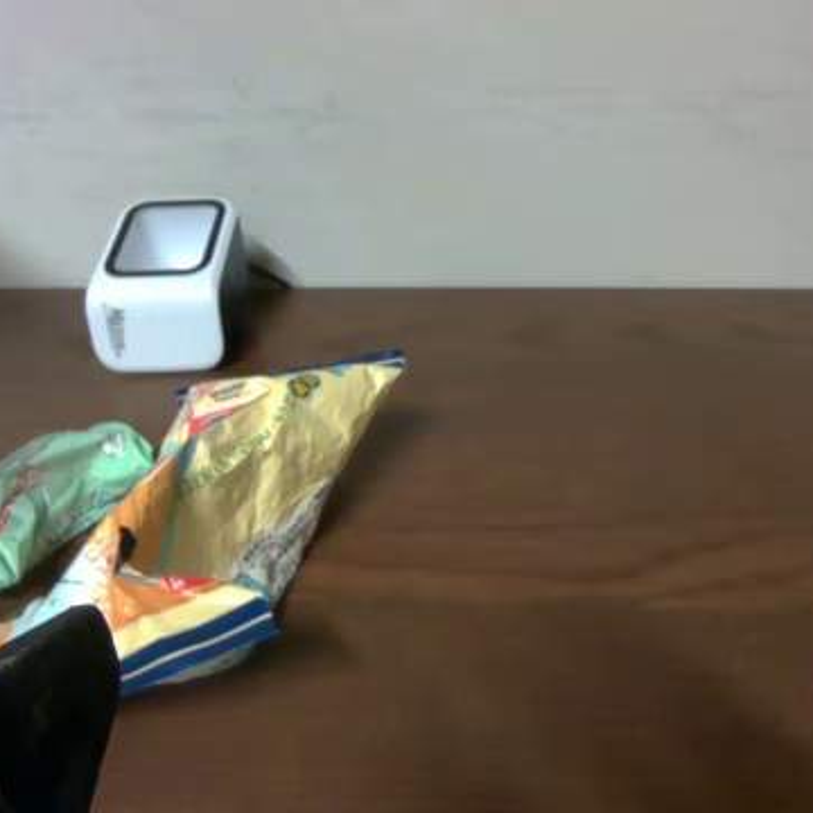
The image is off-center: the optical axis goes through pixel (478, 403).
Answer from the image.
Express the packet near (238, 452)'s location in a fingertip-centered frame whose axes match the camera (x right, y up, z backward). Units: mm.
(-104, 13, -221)
